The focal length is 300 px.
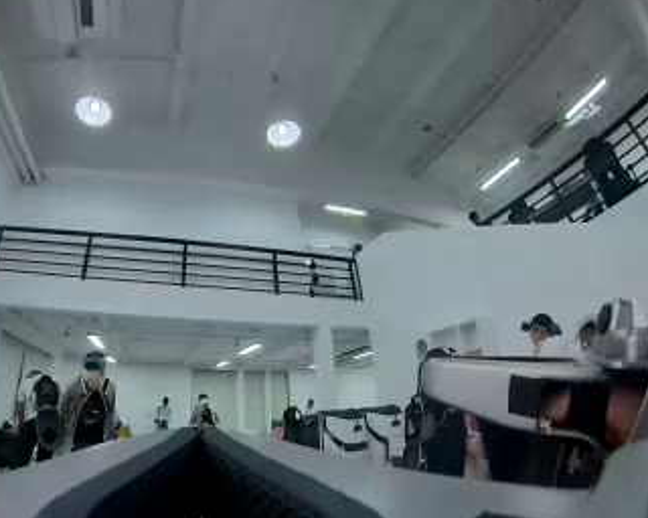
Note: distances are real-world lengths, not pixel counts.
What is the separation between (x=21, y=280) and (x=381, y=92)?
6.834 meters

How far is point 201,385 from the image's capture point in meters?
6.948

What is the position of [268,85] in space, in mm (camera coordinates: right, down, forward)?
(-772, -2991, 4993)

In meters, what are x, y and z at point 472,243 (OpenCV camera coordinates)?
(1.827, -0.193, 3.953)

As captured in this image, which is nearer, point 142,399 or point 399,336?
point 399,336

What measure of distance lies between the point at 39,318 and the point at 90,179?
272.6cm

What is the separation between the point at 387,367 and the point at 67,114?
22.358ft

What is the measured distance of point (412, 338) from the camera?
14.255 feet

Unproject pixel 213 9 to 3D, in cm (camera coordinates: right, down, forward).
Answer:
(-124.1, -365.2, 363.1)

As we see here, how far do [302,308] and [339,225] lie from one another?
8.501ft

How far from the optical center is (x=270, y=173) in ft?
18.960

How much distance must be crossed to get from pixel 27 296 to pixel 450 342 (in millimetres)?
5562

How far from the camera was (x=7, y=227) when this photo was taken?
2988 mm

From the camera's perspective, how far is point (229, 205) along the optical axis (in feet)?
16.994

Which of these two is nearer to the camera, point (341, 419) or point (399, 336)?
point (341, 419)

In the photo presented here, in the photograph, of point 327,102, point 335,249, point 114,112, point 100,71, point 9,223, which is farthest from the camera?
point 335,249

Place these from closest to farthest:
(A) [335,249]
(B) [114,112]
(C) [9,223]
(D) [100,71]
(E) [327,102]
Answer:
(C) [9,223] < (D) [100,71] < (B) [114,112] < (E) [327,102] < (A) [335,249]

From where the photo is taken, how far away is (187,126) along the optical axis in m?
5.213

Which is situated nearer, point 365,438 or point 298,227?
point 365,438

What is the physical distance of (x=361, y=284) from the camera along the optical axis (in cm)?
552.5

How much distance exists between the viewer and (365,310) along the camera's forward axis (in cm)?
551.1

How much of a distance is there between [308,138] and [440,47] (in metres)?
2.913

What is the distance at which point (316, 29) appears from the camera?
4.361 metres
